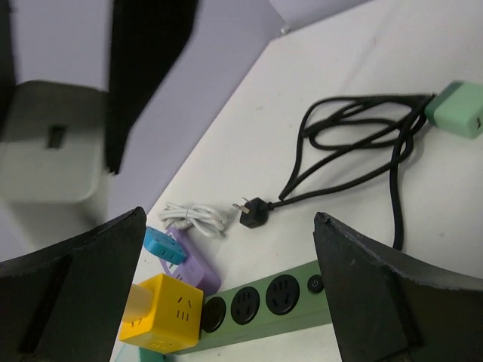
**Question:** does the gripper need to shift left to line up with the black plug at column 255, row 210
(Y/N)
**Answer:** N

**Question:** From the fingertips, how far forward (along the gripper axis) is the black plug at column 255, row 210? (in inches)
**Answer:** 5.2 inches

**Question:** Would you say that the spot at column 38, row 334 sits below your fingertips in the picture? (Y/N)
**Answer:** Y

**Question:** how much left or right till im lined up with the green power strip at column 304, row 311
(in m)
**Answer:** Right 0.059 meters

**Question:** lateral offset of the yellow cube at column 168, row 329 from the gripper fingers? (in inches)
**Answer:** Left 2.5 inches

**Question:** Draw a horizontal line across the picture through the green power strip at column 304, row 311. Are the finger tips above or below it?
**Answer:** Above

